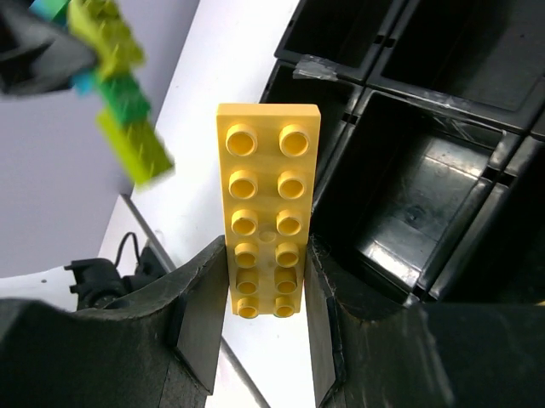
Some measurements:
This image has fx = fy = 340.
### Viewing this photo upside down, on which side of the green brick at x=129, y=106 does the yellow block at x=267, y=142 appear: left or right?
Left.

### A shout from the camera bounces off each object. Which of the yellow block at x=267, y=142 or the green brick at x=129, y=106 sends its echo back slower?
The green brick.

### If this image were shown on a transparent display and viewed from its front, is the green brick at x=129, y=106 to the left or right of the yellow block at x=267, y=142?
Left.

